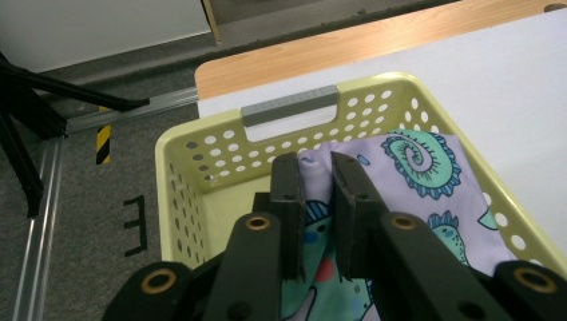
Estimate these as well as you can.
The depth of pixel (43,118) is 103.5 centimeters.
Pixel (448,256) sits 5.9 centimeters from the camera.
In terms of distance to the camera, between pixel (206,146) and pixel (551,134) the larger belongs to pixel (551,134).
The distance from the camera to pixel (254,183) is 28.0 centimeters.
The range from the camera to pixel (451,131) is 20.5 centimeters.
